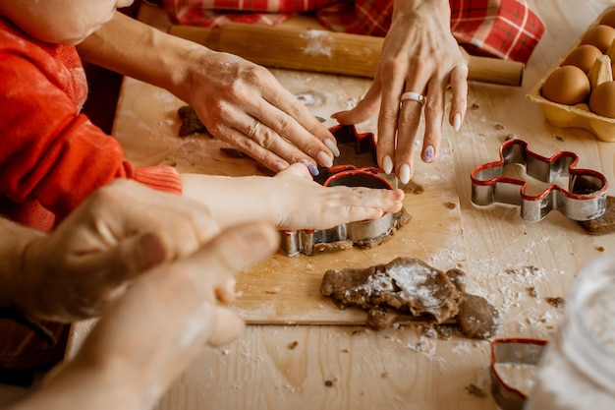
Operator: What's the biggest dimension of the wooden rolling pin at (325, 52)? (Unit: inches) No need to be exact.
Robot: 15 in
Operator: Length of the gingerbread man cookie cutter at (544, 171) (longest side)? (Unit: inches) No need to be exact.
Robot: 5 in
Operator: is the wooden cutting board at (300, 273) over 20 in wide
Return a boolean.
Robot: false
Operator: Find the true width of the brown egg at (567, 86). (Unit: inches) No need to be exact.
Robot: 2 in
